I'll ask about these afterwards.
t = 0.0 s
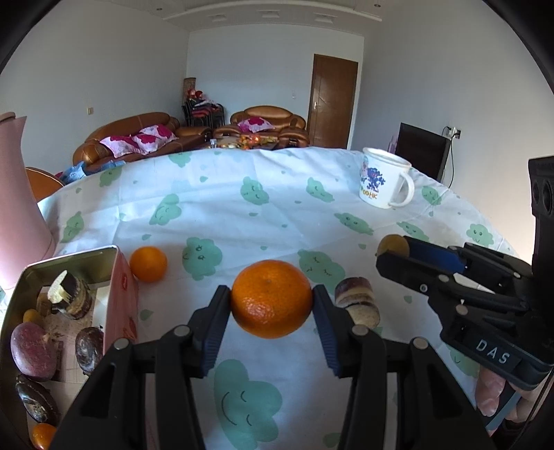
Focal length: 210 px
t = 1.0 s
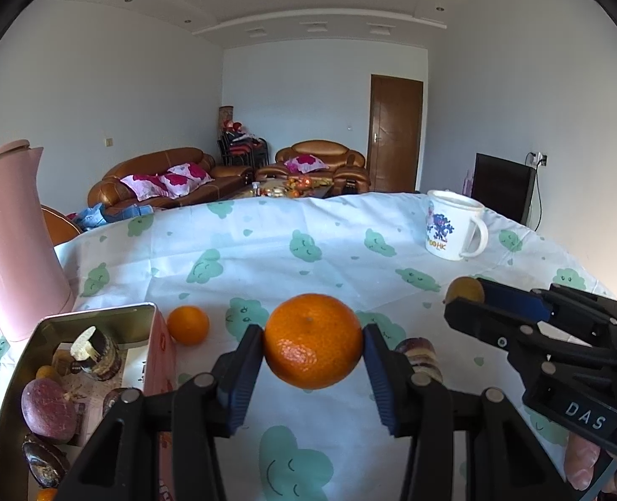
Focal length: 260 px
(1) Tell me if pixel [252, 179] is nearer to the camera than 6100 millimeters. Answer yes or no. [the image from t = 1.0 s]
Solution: yes
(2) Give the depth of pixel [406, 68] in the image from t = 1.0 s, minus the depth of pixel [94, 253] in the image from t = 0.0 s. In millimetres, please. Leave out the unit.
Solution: 3150
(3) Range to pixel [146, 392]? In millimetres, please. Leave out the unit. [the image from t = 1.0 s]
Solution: 109
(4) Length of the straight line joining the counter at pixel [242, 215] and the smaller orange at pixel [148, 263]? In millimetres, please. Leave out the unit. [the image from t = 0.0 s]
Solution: 154
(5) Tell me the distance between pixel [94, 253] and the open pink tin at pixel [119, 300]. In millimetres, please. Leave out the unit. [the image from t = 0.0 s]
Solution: 67
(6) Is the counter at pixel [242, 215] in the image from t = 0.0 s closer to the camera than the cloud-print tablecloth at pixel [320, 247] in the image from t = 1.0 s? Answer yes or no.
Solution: yes
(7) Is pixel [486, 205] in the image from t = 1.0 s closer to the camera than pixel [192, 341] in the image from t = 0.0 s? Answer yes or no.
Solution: no
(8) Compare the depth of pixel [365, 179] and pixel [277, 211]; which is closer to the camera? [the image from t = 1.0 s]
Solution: pixel [277, 211]
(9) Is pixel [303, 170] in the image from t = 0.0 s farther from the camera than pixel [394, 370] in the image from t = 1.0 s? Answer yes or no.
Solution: yes
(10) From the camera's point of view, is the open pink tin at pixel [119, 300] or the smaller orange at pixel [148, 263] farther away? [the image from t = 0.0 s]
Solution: smaller orange
